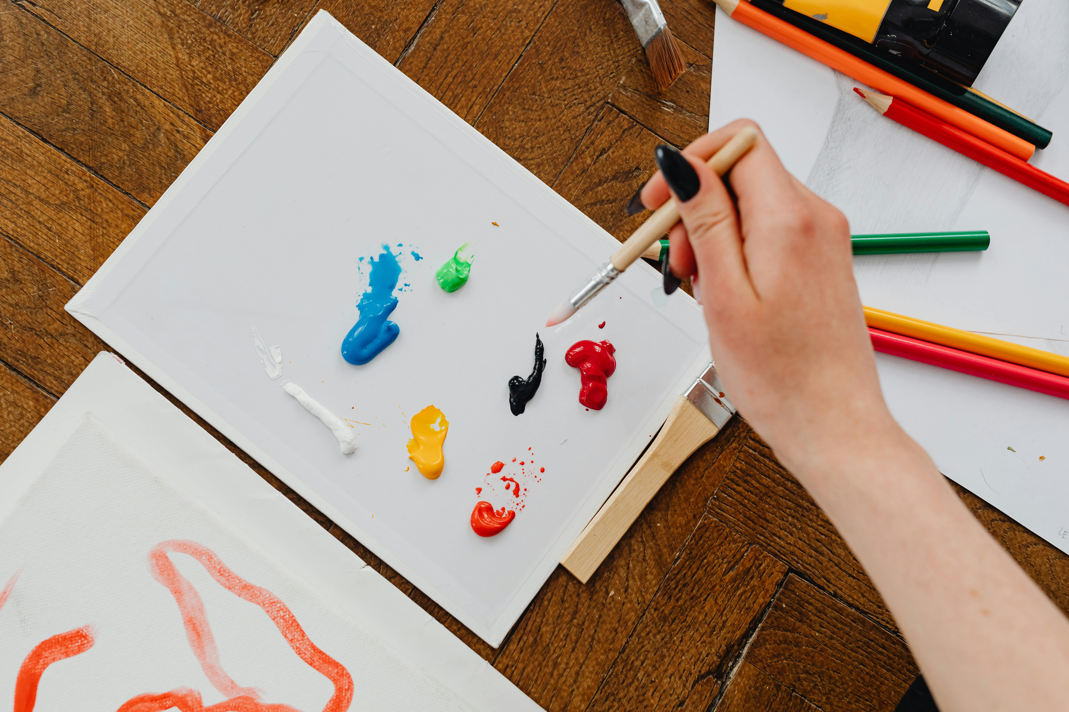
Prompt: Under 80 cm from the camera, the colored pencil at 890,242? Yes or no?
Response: Yes

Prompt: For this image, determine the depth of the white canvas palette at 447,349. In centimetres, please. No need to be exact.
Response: 40 cm

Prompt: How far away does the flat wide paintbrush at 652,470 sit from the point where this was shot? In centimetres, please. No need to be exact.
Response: 40 cm

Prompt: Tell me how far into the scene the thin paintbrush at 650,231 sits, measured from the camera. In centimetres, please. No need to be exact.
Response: 31 cm

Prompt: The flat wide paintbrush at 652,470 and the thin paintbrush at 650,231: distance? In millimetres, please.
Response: 142 mm

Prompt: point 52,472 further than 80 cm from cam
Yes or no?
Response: No

